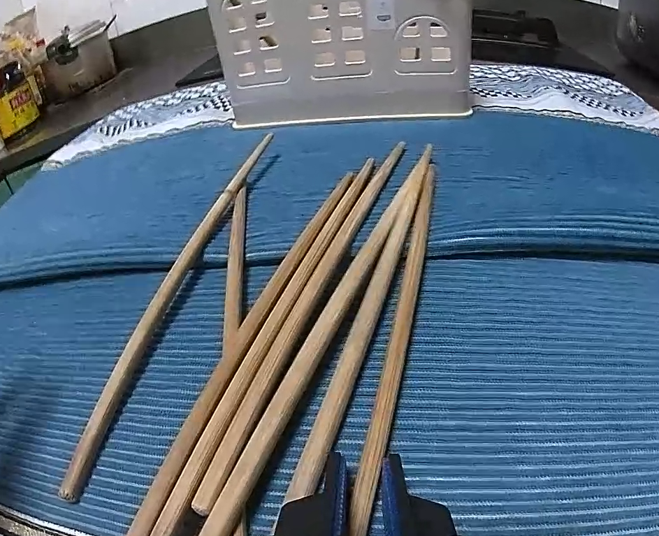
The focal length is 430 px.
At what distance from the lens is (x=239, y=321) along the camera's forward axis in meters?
0.167

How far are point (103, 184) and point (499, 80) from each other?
0.380 metres

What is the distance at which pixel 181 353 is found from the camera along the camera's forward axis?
170 millimetres

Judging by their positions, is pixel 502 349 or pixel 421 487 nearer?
pixel 421 487

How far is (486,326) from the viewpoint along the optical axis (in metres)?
0.159

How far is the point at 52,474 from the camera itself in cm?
13.1

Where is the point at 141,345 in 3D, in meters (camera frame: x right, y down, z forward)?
(-0.079, 0.029, 0.167)

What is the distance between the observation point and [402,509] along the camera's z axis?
0.273ft

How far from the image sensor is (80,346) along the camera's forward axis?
18.4 cm

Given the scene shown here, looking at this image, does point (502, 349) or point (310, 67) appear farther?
point (310, 67)

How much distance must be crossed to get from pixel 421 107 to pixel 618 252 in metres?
0.187

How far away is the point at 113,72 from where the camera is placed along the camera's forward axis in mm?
999

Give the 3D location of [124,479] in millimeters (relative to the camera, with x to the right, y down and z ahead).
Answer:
(-75, 71, 127)

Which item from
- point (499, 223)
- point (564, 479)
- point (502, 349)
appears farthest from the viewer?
point (499, 223)

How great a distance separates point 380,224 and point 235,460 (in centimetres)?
12.3

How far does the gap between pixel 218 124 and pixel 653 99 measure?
65.4 cm

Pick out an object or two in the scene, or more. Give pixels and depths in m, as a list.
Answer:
- pot (80, 55): 0.872 m
- white utensil holder (342, 45): 0.285 m
- blue mat (604, 373): 0.133 m

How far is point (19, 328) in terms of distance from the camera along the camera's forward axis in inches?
8.10
